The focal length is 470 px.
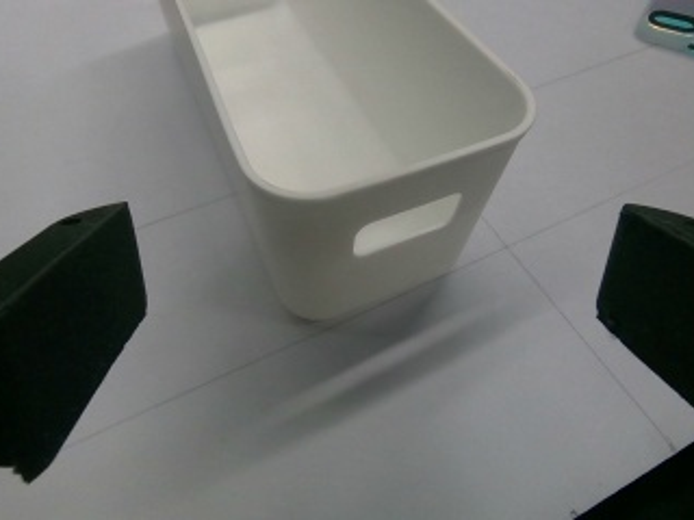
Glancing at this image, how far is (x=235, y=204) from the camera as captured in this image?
0.822ft

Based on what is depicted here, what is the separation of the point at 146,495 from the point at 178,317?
0.074 metres

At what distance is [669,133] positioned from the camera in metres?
0.282

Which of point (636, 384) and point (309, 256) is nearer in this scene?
point (309, 256)

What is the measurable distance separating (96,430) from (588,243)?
0.792 ft

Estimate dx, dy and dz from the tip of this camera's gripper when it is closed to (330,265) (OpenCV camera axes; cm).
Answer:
(-0.9, 0.6, 5.6)

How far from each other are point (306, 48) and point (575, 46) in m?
0.187

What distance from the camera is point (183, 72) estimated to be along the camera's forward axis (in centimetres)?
31.0

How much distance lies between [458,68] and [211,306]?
147mm

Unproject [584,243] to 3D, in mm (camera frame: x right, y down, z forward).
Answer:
(120, -8, 239)

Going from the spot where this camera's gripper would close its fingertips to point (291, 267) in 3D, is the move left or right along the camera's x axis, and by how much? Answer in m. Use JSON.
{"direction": "left", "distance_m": 0.023}

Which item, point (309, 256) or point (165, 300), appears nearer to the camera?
point (309, 256)

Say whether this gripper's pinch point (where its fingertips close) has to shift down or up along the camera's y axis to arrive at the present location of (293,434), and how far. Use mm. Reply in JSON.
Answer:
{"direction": "down", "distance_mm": 74}

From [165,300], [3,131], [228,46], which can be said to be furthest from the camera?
[228,46]

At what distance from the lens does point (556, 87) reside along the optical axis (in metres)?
0.304

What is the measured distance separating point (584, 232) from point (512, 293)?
5.6 cm

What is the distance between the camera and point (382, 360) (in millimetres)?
204

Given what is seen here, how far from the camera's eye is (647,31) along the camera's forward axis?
33.7cm

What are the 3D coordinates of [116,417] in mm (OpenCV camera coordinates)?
(-94, 64, 190)

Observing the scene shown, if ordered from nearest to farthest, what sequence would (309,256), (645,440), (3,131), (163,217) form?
1. (309,256)
2. (645,440)
3. (163,217)
4. (3,131)

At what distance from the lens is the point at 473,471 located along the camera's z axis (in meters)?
0.180

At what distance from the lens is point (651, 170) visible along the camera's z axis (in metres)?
0.266

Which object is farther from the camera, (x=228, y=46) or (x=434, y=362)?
(x=228, y=46)

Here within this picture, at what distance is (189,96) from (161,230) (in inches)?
4.16

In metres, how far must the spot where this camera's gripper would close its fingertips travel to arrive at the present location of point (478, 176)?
0.065

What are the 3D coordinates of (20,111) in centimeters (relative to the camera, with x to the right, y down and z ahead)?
(-20.3, -9.3, 28.8)

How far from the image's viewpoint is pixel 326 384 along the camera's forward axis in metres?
0.198
